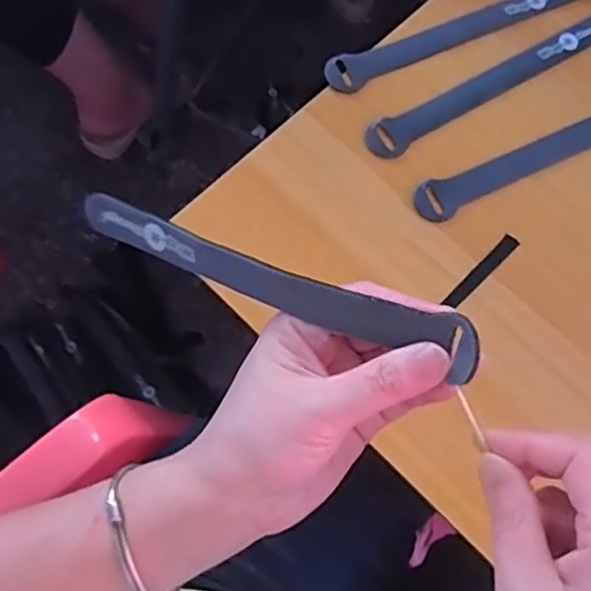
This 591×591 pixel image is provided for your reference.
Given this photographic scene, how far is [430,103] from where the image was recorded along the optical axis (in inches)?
16.93

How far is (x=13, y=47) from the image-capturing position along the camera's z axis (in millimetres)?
1059

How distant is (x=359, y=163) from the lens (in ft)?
1.37

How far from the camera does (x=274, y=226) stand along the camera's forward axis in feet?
1.33

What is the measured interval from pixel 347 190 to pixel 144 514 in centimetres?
22.7

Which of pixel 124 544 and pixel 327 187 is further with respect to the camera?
pixel 327 187

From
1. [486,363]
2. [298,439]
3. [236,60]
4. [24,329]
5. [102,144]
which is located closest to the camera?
[298,439]

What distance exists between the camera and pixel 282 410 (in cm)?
25.7

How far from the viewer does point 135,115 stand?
0.88 meters

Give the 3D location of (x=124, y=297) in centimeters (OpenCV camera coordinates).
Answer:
(-20.7, 0.2, 85.5)

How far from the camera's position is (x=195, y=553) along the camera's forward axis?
27.6 centimetres

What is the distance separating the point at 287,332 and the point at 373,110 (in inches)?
8.44

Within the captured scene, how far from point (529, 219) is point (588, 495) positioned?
214mm

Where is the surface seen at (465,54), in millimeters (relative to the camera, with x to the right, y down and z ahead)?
(117, -165, 443)

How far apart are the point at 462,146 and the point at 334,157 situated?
0.08 m

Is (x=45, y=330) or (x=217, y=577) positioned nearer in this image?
(x=217, y=577)

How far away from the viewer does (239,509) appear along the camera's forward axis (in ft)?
0.86

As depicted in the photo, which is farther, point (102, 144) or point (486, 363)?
point (102, 144)

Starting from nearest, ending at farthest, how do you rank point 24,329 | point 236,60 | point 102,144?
1. point 24,329
2. point 102,144
3. point 236,60

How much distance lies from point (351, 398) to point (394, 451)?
0.447 ft

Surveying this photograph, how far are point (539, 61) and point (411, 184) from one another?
0.13 m

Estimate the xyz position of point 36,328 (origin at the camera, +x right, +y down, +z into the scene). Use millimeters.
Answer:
(-292, 37, 805)

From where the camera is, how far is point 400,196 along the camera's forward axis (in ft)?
1.34
